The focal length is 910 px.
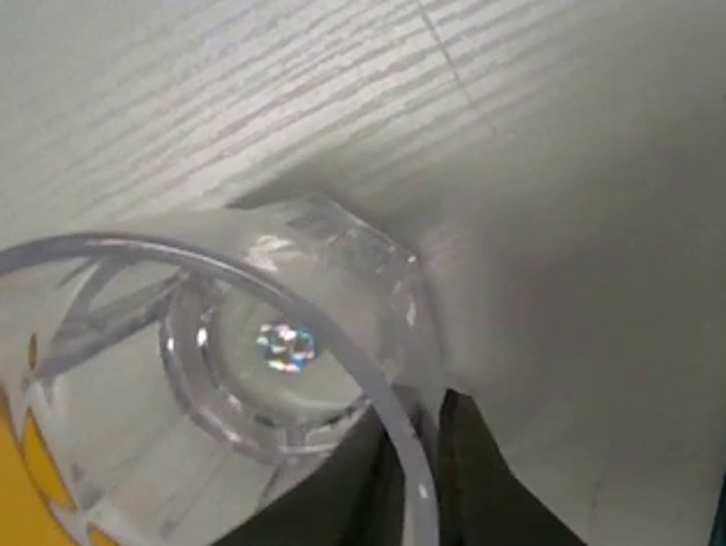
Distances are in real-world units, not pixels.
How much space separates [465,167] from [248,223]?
5.1 cm

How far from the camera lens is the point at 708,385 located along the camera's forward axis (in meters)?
0.20

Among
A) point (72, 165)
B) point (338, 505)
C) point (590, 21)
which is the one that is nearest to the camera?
point (338, 505)

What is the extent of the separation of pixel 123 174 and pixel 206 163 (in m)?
0.02

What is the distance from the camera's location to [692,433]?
0.20 metres

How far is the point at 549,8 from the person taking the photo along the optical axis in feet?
0.61

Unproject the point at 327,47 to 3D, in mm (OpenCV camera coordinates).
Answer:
(-7, -48, 196)

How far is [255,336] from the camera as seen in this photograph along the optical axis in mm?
225

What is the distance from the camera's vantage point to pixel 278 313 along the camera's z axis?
21.8 cm

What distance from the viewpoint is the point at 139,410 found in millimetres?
244

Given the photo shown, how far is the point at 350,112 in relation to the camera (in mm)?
198

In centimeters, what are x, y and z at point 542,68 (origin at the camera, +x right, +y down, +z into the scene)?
(3.8, -4.3, 18.8)

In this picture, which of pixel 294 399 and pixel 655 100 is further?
pixel 294 399

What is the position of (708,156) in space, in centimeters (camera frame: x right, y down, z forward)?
(7.3, -2.5, 18.6)

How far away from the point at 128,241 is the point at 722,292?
0.13 meters

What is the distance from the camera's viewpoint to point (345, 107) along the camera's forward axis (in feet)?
0.65

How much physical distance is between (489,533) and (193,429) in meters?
0.17

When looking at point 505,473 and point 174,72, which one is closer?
point 505,473

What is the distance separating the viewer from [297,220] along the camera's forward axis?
206 mm

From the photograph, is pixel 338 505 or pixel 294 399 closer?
pixel 338 505

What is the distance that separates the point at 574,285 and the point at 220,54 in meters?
0.09

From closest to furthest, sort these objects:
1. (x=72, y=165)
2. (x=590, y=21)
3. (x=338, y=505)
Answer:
(x=338, y=505)
(x=590, y=21)
(x=72, y=165)

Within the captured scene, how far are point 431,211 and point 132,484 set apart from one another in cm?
11.4
